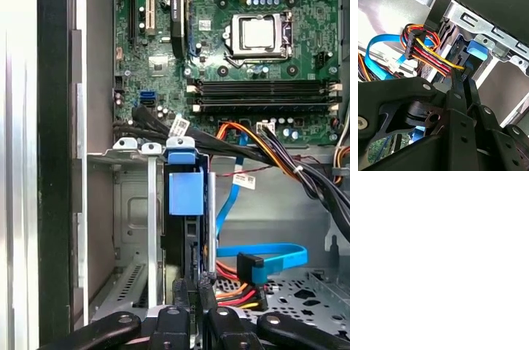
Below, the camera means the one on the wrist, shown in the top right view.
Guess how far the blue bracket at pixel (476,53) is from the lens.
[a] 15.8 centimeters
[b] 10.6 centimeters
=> [a]
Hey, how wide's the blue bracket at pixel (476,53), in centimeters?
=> 1.0 centimeters.
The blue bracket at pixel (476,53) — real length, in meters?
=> 0.016 meters.
